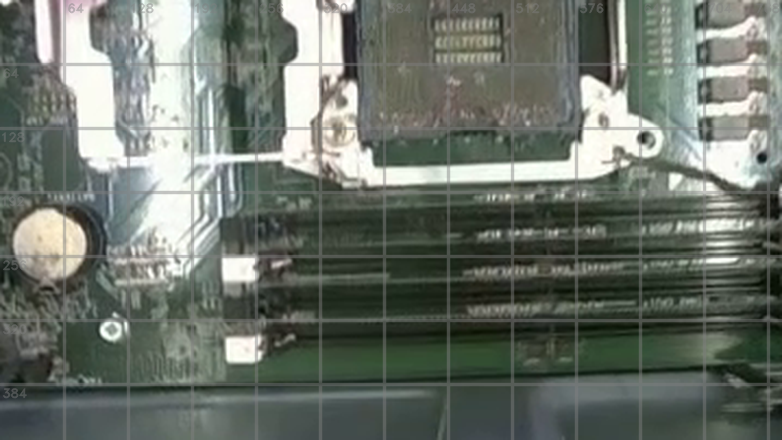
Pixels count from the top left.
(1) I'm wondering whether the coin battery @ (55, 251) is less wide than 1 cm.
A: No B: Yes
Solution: A
